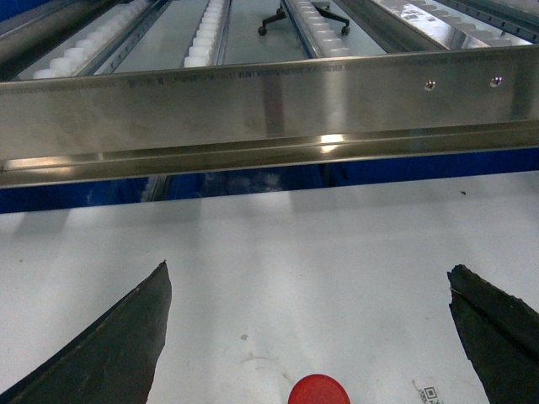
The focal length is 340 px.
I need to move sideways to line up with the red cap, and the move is 1.4 centimeters right.
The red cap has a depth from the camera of 20.3 centimeters.
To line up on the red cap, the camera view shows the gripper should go down.
